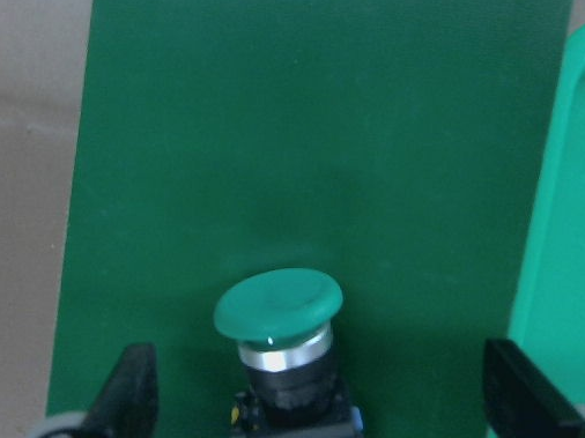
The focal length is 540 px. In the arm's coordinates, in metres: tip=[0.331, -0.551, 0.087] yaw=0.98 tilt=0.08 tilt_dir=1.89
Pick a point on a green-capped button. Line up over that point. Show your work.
Green-capped button: pixel (273, 307)
Going straight down, the gripper lands at: (317, 354)
Error right in the image ≈ -0.013 m
Error up in the image ≈ 0.014 m
Image right, in the arm's axes = (cos(yaw), sin(yaw)) = (cos(0.98), sin(0.98)) = (0.557, 0.830)
Image up, in the arm's axes = (-sin(yaw), cos(yaw)) = (-0.830, 0.557)
Move = error right * image right + error up * image up = -0.013 * (0.557, 0.830) + 0.014 * (-0.830, 0.557) = (-0.019, -0.003) m
Target = tip + move = (0.331, -0.551) + (-0.019, -0.003) = (0.312, -0.554) m
Distance to move = sqrt((-0.019)^2 + (-0.003)^2) = 0.019 m
Lined up already (within 0.02 m)? 0.019 < 0.02, so yes
